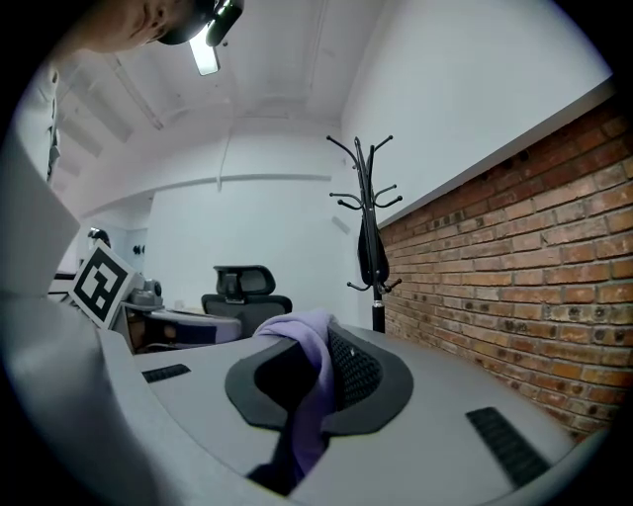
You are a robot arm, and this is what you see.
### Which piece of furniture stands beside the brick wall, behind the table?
A black coat rack

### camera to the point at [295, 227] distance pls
4.7 ft

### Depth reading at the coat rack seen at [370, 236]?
1.8 ft

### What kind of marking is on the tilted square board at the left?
A black and white blocky marker pattern

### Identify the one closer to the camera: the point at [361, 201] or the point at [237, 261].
The point at [361, 201]

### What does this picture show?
A fisheye view of an office with a light table holding a dark mesh object draped with purple cloth, with a black coat rack, an office chair and a brick wall behind.

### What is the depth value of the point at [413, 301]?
2.7 ft

